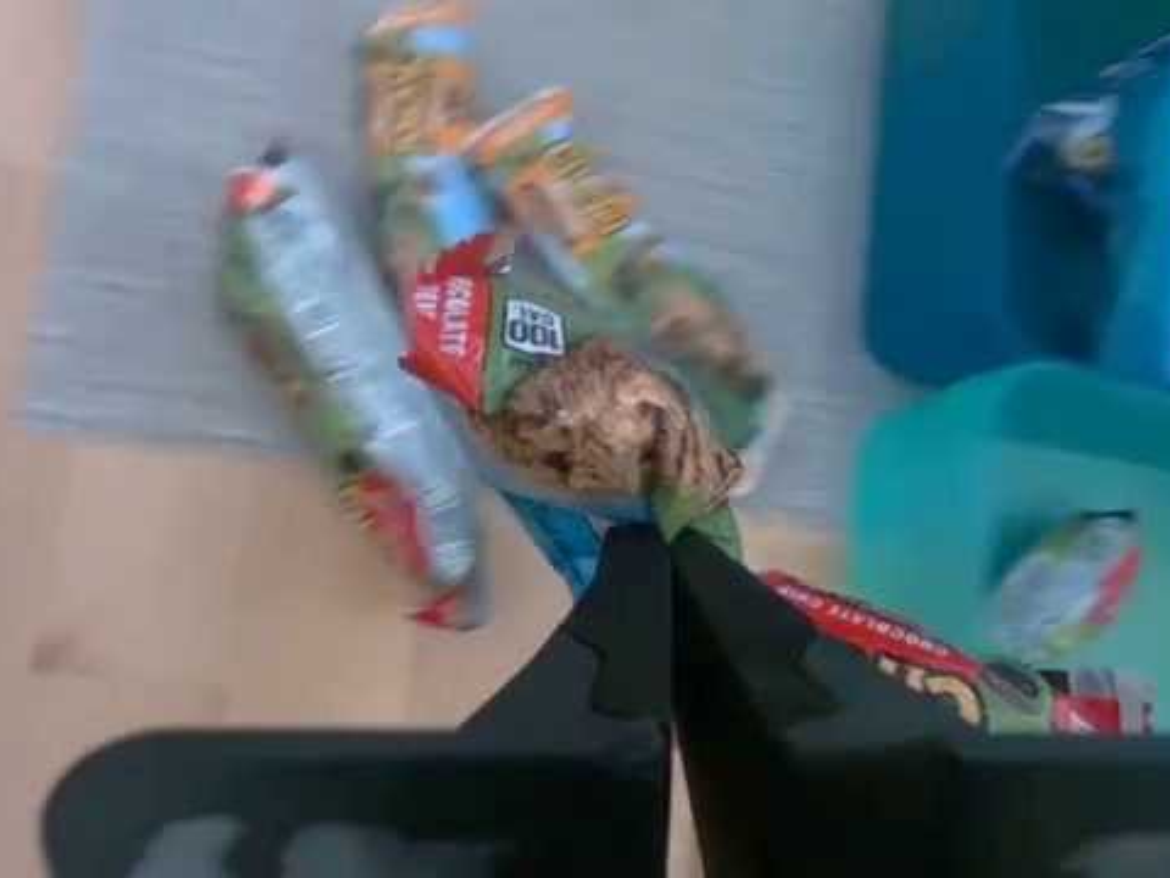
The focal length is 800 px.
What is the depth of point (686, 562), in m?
0.089
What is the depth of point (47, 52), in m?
0.209
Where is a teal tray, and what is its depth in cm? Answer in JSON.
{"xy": [1042, 442], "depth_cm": 29.7}
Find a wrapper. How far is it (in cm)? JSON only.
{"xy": [305, 301], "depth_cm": 20.2}
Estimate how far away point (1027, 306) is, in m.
0.307
